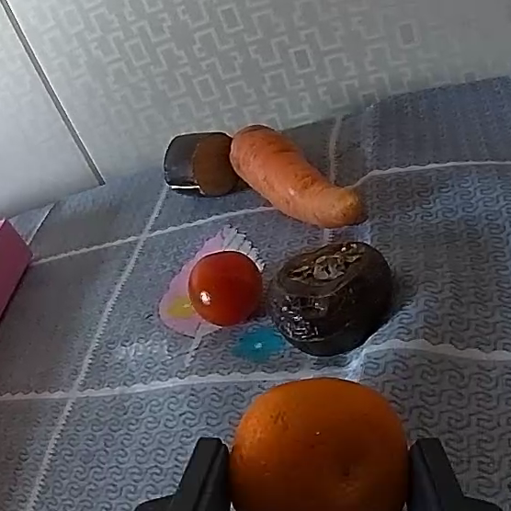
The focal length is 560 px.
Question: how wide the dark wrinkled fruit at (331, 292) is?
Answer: About 4.2 cm.

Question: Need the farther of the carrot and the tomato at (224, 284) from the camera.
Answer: It would be the carrot.

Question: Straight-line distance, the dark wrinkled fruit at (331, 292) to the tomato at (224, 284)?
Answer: 4.7 cm or so.

